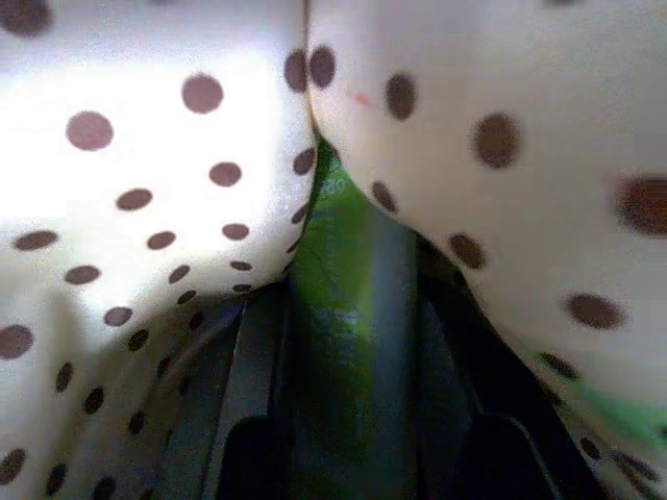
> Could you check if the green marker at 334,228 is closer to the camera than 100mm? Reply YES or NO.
YES.
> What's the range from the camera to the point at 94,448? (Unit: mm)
About 72mm.
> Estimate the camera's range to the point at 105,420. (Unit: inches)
About 2.9in.
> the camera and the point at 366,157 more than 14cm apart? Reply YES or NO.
NO.
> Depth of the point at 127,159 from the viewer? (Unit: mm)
About 56mm.
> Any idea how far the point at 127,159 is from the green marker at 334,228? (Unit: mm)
About 34mm.
